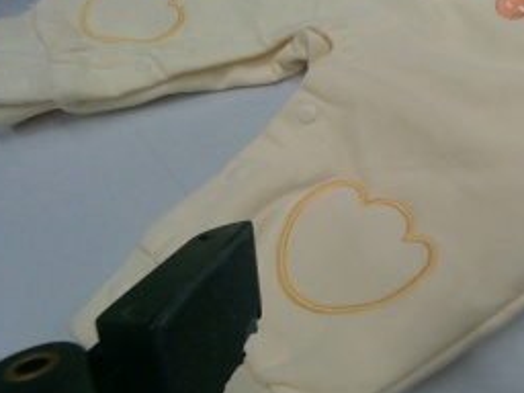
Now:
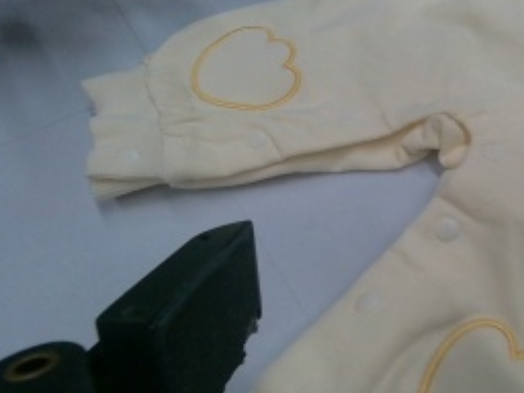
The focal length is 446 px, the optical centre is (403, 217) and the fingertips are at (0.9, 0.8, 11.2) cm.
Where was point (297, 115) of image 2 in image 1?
[181, 42]
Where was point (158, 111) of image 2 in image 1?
[45, 45]
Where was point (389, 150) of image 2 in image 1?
[267, 66]
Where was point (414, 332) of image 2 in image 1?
[277, 191]
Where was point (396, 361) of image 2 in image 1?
[261, 212]
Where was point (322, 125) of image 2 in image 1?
[203, 48]
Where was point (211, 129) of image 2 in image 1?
[99, 57]
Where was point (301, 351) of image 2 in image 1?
[178, 212]
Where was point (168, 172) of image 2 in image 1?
[58, 94]
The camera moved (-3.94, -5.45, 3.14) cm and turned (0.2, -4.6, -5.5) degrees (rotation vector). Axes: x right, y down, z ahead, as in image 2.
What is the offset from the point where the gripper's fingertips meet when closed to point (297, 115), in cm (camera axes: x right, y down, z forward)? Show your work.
Match in image 1: (181, 42)
Lens distortion: small
Corrected for the turn = (181, 42) rotated by (-0.2, 4.6, 5.5) degrees = (241, 32)
Disparity in y = 32 − 115 = -83 px
Pixels from centre = 32 − 217 = -185 px
Depth = (focal length × move down − pixels from centre × move ahead) ÷ disparity = (446 × (-5.45) − (-185) × 3.14) ÷ (-83) = (-2430.7 − (-580.9)) ÷ (-83) = -1849.8 ÷ (-83) = 22.3 cm
Right of the camera = (x − centre x) × depth ÷ focal length = (297 − 403) × 22.3 ÷ 446 = -5.3 cm
Down from the camera = (y − centre y) × depth ÷ focal length = (115 − 217) × 22.3 ÷ 446 = -5.1 cm
From the fingertips = (right, down, depth) − fingertips = (-5.3, -5.1, 22.3) − (0.9, 0.8, 11.2) = (-6.2, -5.9, 11.1) cm
Would the fingertips close on that exact spot? no
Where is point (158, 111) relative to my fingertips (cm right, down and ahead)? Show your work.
Match in image 1: (45, 45)
Lens distortion: small
Corrected for the turn = (45, 45) rotated by (-0.2, 4.6, 5.5) degrees = (117, 26)
Disparity in y = 26 − 111 = -85 px
Pixels from centre = 26 − 217 = -191 px
Depth = (focal length × move down − pixels from centre × move ahead) ÷ disparity = (446 × (-5.45) − (-191) × 3.14) ÷ (-85) = (-2430.7 − (-599.74)) ÷ (-85) = -1830.96 ÷ (-85) = 21.5 cm
Right of the camera = (x − centre x) × depth ÷ focal length = (158 − 403) × 21.5 ÷ 446 = -11.8 cm
Down from the camera = (y − centre y) × depth ÷ focal length = (111 − 217) × 21.5 ÷ 446 = -5.1 cm
From the fingertips = (right, down, depth) − fingertips = (-11.8, -5.1, 21.5) − (0.9, 0.8, 11.2) = (-12.7, -5.9, 10.3) cm
Would the fingertips close on that exact spot? no
